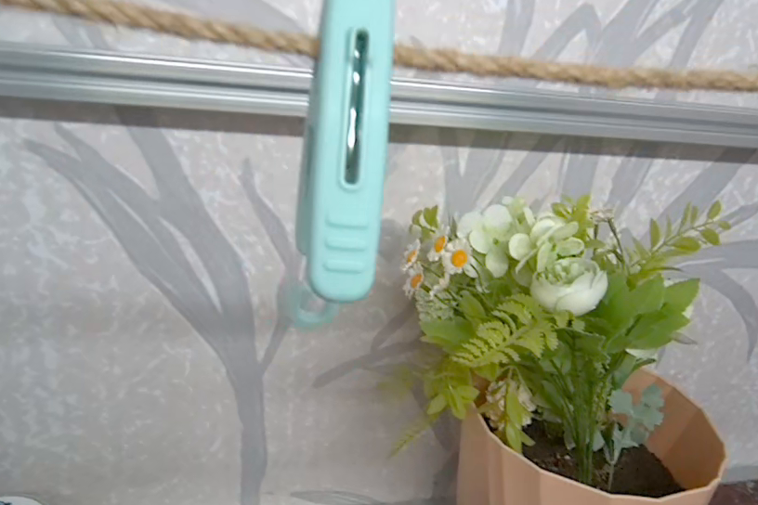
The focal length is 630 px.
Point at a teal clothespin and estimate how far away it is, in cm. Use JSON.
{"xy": [353, 71], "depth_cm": 11.6}
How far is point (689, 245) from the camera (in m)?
0.420
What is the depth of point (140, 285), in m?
0.516
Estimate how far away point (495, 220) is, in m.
0.430
